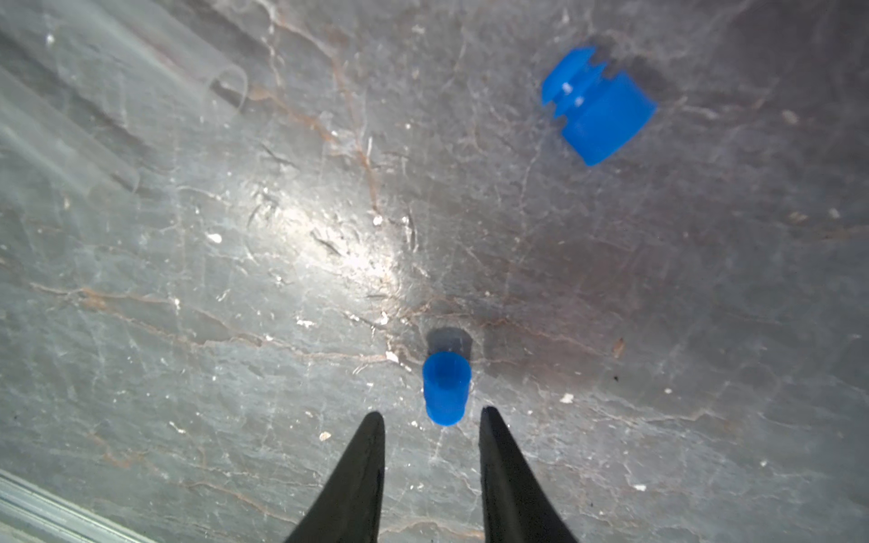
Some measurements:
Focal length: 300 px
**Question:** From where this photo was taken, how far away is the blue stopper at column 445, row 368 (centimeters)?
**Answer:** Looks like 10.2 cm.

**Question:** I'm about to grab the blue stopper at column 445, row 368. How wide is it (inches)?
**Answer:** Around 0.6 in across.

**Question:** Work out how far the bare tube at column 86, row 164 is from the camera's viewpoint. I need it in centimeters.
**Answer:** 9.8 cm or so.

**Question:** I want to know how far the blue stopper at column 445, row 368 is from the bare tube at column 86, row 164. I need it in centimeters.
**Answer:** Looks like 13.2 cm.

